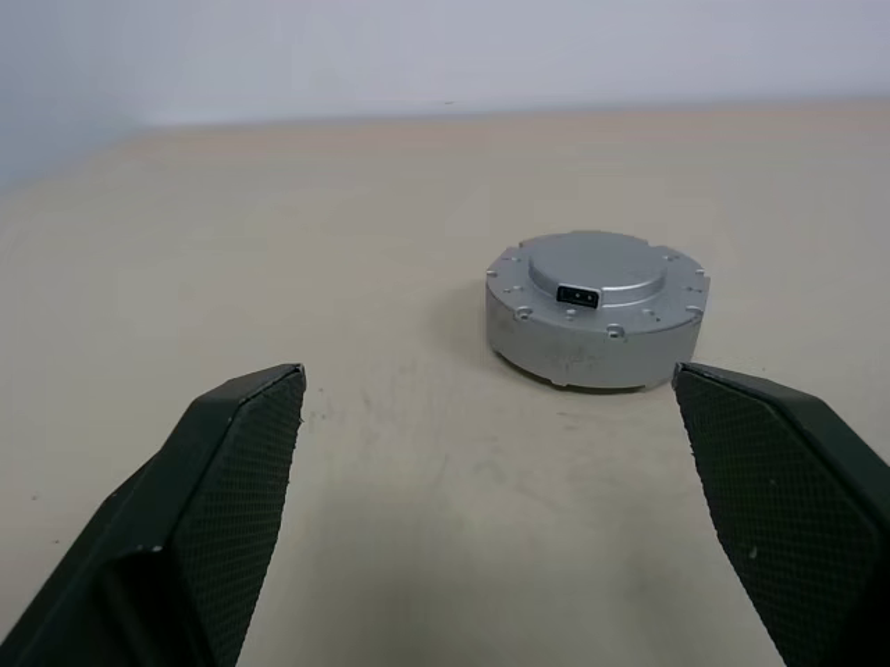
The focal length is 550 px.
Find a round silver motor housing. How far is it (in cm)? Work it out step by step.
Pixel: (588, 309)
Opposite edges: (485, 302), (703, 316)
Apparent size = √((703 − 485)² + (316 − 302)²) = 218 px
True size ≈ 7.7 cm
Depth = focal length × true size ÷ apparent size = 550 × 7.7 ÷ 218 = 19.4 cm
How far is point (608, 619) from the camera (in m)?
0.118
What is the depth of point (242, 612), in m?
0.071
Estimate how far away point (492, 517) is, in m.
0.155
